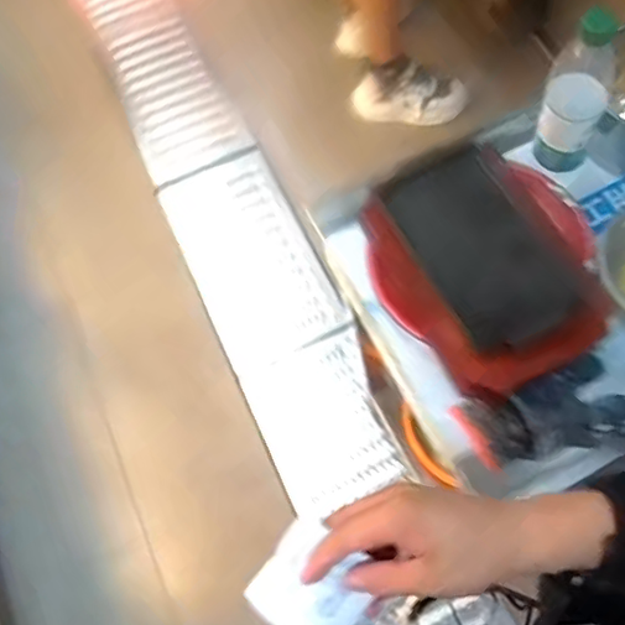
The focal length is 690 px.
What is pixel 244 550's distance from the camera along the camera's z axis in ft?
4.752

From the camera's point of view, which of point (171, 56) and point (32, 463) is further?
point (171, 56)

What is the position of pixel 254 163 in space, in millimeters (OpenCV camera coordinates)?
(-148, -390, 1837)

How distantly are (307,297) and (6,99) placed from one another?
1.072m

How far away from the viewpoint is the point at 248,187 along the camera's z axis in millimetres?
1840

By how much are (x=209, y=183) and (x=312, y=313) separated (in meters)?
0.461

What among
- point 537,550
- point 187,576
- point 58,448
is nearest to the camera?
point 537,550

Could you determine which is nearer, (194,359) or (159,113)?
(194,359)

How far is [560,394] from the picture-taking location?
2.203 ft

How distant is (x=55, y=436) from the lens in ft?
5.245

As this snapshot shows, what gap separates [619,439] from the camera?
66.5 cm

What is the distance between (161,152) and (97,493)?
0.971 metres

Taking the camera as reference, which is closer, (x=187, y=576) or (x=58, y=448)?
(x=187, y=576)

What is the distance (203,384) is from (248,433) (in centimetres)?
15.4

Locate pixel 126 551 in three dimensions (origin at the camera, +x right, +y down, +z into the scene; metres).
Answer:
(-0.386, 0.503, 1.488)

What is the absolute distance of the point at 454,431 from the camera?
69.2 centimetres

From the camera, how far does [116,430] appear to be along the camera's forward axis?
1602 millimetres

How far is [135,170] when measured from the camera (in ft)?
5.880

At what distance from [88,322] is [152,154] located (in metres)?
0.615

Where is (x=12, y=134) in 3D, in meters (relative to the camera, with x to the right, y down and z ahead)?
(-0.806, -0.484, 1.967)

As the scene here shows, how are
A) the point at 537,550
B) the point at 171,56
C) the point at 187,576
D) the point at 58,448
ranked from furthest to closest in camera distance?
the point at 171,56, the point at 58,448, the point at 187,576, the point at 537,550

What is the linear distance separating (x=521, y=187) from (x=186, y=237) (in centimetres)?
123.2

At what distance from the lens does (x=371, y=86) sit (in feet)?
5.784
